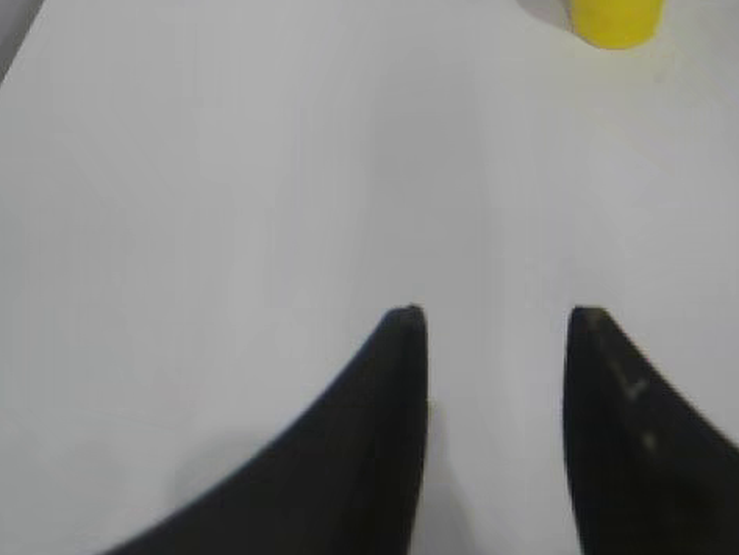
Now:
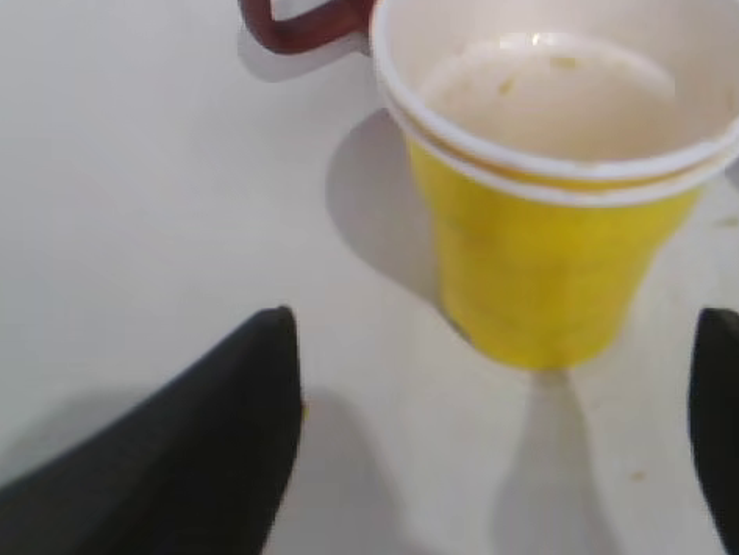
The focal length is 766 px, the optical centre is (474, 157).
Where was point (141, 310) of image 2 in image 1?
[442, 38]
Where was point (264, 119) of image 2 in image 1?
out of view
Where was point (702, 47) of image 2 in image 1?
out of view
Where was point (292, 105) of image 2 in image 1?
out of view
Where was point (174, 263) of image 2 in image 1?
[450, 22]
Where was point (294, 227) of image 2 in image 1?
[500, 6]
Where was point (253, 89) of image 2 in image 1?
out of view
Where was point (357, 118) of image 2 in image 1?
out of view
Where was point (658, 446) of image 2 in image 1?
[668, 67]
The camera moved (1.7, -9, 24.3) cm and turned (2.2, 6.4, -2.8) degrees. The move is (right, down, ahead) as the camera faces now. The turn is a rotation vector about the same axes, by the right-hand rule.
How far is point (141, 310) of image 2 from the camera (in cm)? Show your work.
In image 1: (442, 38)
Lens distortion: small
Corrected for the turn = (442, 38) rotated by (-2.2, -6.4, 2.8) degrees = (361, 63)
Parallax in y = 63 - 310 = -247 px
Pixels from centre = 63 - 157 = -94 px
Depth = (focal length * move down - pixels from centre * move ahead) / parallax = (766 * (-9) - (-94) * 24.3) / (-247) = (-6894 - (-2284.2)) / (-247) = -4609.8 / (-247) = 18.7 cm
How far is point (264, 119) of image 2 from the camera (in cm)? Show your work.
In image 1: out of view, so can't triangulate
Depth by eye ~ 23.6 cm
